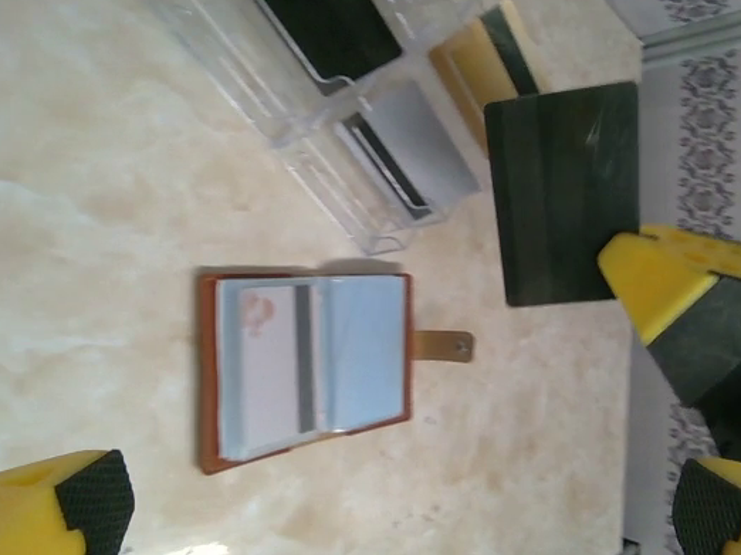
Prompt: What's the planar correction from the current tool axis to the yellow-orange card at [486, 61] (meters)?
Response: 0.048 meters right, then 0.044 meters up

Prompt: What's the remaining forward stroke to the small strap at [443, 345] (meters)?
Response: 0.259 meters

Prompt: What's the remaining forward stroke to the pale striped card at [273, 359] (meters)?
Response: 0.188 meters

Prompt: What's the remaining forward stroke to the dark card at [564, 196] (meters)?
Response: 0.136 meters

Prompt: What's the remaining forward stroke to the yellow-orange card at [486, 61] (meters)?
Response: 0.273 meters

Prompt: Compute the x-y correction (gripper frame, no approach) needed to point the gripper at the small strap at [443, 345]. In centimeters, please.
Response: 2.9 centimeters right, then 14.0 centimeters down

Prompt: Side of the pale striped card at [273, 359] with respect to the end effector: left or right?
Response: left

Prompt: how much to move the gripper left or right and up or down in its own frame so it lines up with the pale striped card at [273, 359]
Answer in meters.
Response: 0.071 meters left, then 0.104 meters down

